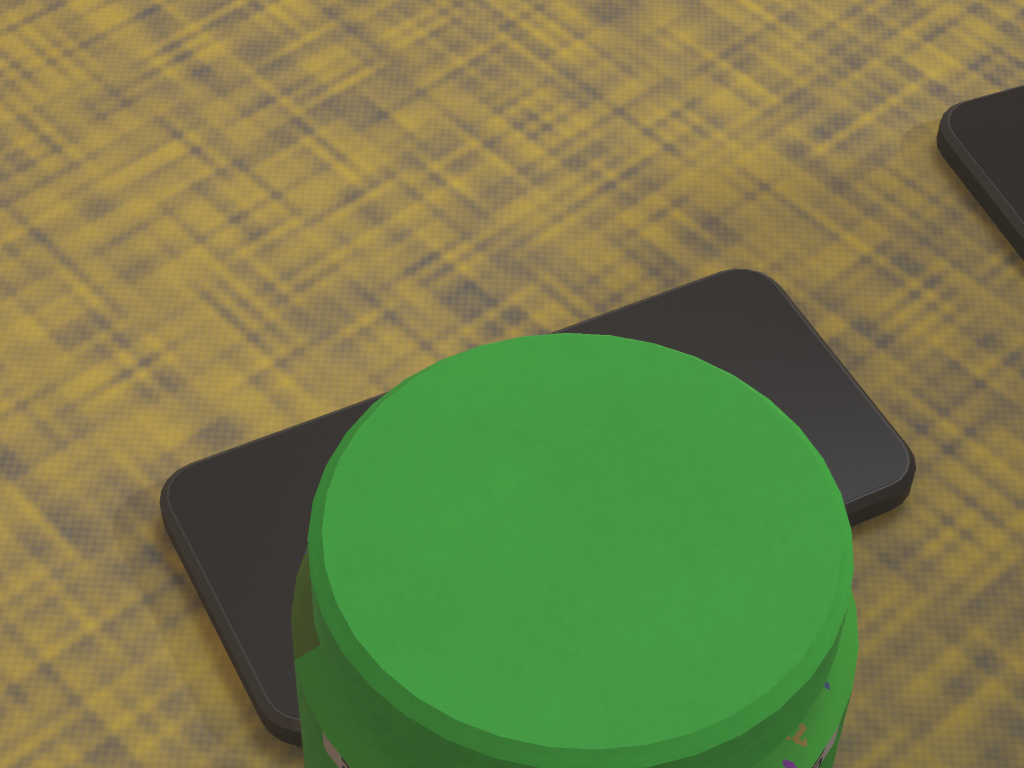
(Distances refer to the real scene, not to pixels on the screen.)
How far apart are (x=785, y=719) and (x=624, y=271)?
0.212 meters

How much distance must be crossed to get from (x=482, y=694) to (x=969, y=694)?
16.5 centimetres

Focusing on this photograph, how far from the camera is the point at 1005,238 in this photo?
0.492 metres

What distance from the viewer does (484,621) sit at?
28.2 cm

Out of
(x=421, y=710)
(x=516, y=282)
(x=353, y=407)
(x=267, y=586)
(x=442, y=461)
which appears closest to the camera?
(x=421, y=710)

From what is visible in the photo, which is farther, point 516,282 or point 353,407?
point 516,282

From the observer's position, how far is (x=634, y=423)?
1.000ft

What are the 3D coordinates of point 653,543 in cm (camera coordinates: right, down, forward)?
(1.9, 2.1, 29.1)

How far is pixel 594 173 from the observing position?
0.503 metres

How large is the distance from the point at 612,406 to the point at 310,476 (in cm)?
13.7

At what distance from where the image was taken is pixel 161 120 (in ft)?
1.677

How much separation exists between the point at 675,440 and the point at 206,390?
0.580 feet

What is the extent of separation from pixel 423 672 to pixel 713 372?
66 millimetres

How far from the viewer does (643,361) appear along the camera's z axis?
31.3 cm

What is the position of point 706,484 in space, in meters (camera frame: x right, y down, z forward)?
(0.027, 0.014, 0.298)

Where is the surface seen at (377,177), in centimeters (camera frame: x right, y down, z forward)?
(-3.1, -4.8, 50.0)

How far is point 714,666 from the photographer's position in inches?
10.96

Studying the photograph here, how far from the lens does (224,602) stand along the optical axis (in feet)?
1.349

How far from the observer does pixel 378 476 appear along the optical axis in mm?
298

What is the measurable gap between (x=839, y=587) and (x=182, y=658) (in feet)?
0.544

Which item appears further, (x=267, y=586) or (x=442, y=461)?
(x=267, y=586)

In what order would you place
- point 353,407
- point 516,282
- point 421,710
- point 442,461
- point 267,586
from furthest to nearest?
point 516,282
point 353,407
point 267,586
point 442,461
point 421,710

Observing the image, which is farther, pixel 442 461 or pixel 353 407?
pixel 353 407
